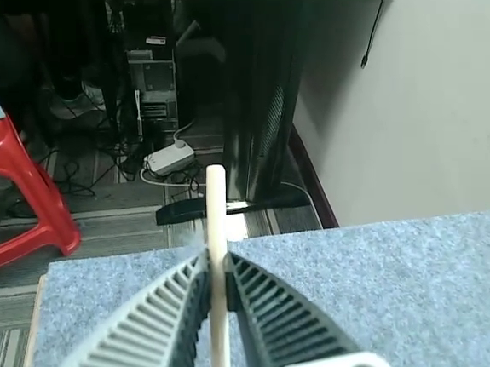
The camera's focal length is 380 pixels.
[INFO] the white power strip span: 6.2 inches.
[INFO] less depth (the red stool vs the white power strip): The red stool.
